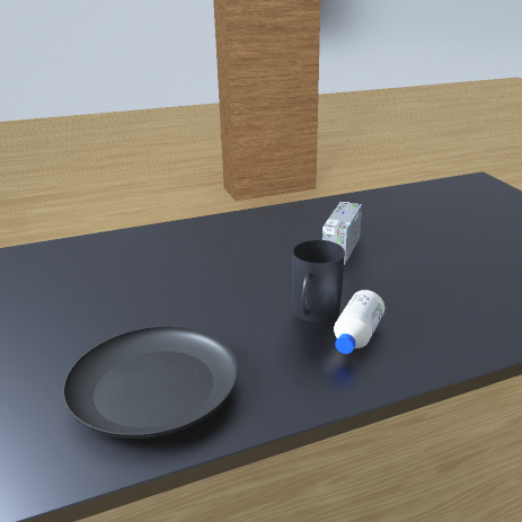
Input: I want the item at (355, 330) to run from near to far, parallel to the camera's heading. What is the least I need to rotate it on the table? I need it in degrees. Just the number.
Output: 26
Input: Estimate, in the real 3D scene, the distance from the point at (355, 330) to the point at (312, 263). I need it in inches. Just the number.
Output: 5.3
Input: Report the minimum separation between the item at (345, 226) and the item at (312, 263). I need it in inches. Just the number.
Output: 5.3
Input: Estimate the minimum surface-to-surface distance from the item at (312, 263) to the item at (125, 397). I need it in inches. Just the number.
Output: 5.6
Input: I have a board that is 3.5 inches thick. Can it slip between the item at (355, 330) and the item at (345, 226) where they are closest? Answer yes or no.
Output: yes
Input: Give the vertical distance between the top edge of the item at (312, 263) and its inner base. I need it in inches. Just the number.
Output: 4.6
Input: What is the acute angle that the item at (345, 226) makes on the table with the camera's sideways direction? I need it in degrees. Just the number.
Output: 69
